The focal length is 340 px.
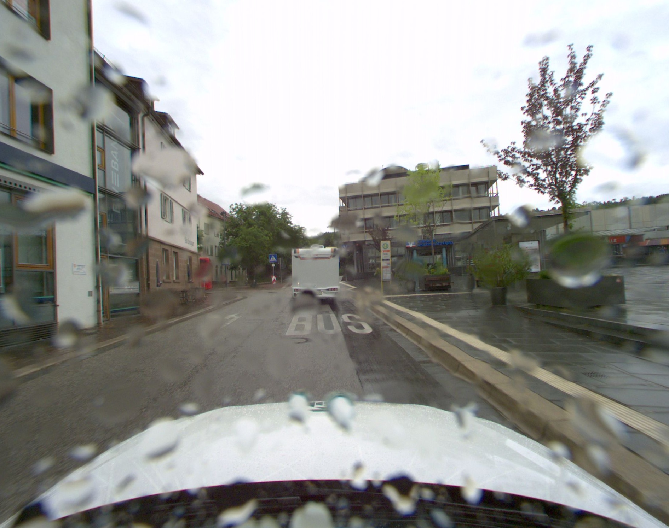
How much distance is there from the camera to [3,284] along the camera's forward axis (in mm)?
7559

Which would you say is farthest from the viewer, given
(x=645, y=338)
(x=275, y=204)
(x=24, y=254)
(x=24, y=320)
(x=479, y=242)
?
(x=275, y=204)

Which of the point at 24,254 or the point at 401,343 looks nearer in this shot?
the point at 401,343

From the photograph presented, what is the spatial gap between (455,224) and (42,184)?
4742 centimetres

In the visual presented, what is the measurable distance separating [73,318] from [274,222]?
131ft

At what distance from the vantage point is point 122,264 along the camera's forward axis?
45.3 feet

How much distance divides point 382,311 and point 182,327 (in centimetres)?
632

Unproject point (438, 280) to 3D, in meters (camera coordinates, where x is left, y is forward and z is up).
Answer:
(-5.84, 19.72, -0.92)

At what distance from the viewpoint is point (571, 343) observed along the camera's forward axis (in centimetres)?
604

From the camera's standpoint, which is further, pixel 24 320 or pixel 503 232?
pixel 503 232

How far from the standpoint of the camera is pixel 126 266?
1380 cm

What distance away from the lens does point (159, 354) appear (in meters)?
6.44

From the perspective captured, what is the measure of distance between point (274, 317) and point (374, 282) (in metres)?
29.4

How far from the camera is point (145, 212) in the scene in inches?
553

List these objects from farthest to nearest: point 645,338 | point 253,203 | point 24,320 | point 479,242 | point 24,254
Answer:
1. point 253,203
2. point 479,242
3. point 24,254
4. point 24,320
5. point 645,338

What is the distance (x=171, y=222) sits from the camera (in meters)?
17.4

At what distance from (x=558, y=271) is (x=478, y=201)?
42.9 m

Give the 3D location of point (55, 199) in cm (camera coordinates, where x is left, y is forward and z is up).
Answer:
(752, 889, 170)

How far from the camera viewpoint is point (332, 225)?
113 ft

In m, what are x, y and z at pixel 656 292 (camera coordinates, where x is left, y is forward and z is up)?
(-10.11, 11.33, -0.89)

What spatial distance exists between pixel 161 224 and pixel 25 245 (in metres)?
7.78

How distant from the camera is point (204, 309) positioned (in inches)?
560

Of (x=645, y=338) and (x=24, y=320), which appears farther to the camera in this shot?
(x=24, y=320)
